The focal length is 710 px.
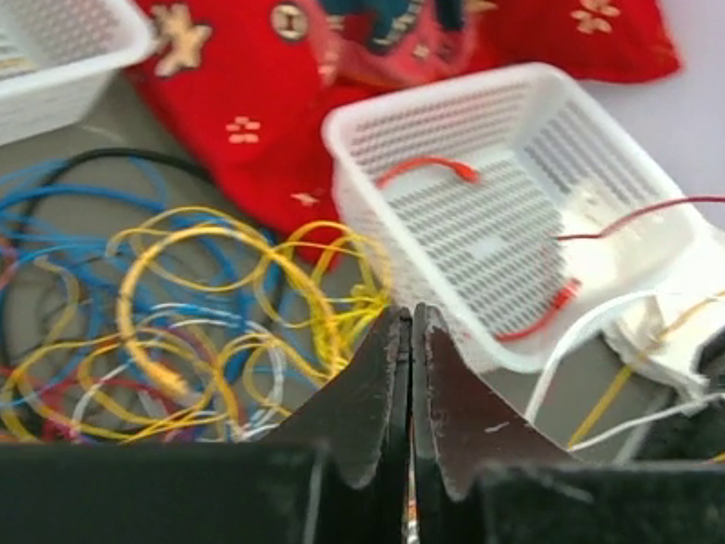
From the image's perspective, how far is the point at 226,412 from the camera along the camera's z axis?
0.51m

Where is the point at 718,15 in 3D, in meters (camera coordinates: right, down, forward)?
(0.373, -0.268, 0.704)

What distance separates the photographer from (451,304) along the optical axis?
20.23 inches

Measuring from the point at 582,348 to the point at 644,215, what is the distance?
16.9cm

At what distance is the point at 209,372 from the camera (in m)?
0.52

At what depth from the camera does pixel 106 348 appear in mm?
498

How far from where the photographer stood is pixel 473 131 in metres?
0.74

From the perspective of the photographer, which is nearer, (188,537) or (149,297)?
(188,537)

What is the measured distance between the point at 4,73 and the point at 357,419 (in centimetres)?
62.0

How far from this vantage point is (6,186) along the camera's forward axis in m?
0.55

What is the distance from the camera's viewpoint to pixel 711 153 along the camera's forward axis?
0.77m

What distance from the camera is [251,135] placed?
1.963 feet

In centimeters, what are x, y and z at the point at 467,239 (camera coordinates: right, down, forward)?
(10.5, -3.3, 70.1)

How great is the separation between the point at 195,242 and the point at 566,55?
447 millimetres

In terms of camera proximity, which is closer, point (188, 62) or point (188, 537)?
point (188, 537)

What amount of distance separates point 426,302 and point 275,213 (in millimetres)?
149

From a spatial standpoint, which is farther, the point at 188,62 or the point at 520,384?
the point at 520,384

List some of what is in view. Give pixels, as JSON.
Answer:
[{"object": "red cable", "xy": [464, 171]}]
